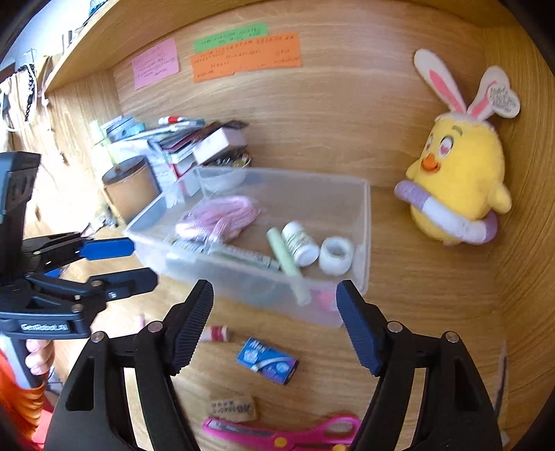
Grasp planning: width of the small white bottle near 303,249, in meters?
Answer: I'd put it at 0.030 m.
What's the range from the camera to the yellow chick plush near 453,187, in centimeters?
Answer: 17.3 cm or so.
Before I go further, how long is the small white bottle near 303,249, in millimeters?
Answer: I'd say 56 mm.
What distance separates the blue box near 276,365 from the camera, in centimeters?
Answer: Its depth is about 15.8 cm.
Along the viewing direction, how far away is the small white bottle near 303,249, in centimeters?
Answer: 22.6 cm from the camera.
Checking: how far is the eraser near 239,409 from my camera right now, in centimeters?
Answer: Roughly 12.5 cm from the viewpoint.
